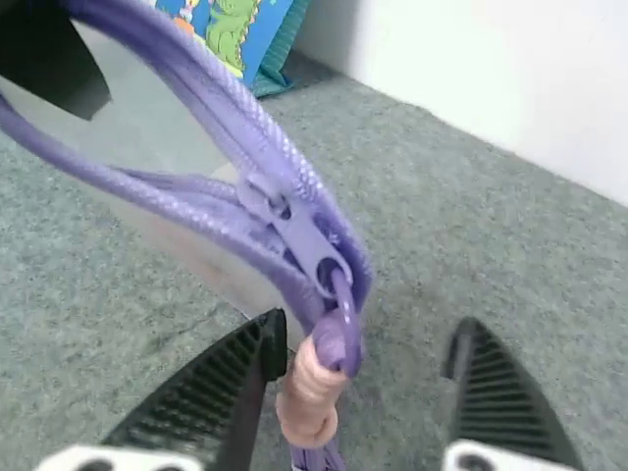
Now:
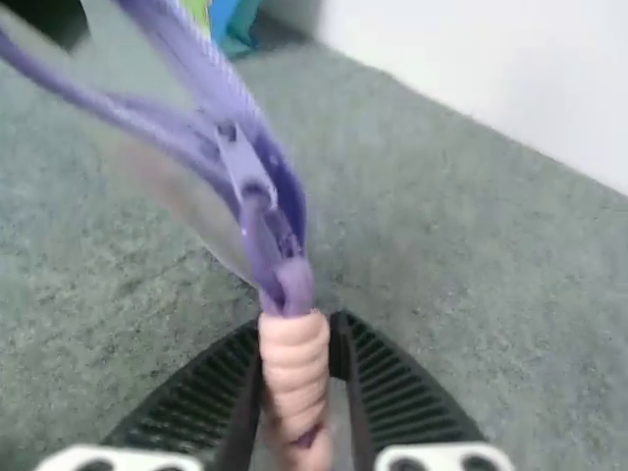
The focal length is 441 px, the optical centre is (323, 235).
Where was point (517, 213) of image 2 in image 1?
[571, 257]
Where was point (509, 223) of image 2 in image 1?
[563, 269]
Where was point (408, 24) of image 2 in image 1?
[444, 59]
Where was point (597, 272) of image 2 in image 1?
out of view
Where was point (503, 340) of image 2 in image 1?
[567, 409]
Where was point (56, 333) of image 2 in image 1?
[81, 395]
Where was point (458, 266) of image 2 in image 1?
[510, 319]
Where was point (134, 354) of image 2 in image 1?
hidden
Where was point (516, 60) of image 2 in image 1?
[562, 94]
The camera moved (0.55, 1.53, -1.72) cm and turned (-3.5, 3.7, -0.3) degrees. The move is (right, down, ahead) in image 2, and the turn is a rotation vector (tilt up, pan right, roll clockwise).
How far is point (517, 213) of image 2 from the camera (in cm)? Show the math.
In image 1: (571, 257)
Lens distortion: small
Without the rotation = (571, 257) rotated by (3.5, -3.7, 0.3) degrees = (534, 231)
Disparity in y = 231 - 213 = 18 px
Pixels from centre = 231 - 235 = -4 px
Depth = (focal length * move down - pixels from centre * move ahead) / disparity = (441 * 1.53 - (-4) * (-1.72)) / 18 = (674.73 - 6.88) / 18 = 667.85 / 18 = 37.1 cm
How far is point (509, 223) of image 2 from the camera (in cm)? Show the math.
In image 1: (563, 269)
Lens distortion: small
Without the rotation = (563, 269) rotated by (3.5, -3.7, 0.3) degrees = (527, 242)
Disparity in y = 242 - 223 = 19 px
Pixels from centre = 242 - 235 = 7 px
Depth = (focal length * move down - pixels from centre * move ahead) / disparity = (441 * 1.53 - 7 * (-1.72)) / 19 = (674.73 - (-12.04)) / 19 = 686.77 / 19 = 36.1 cm
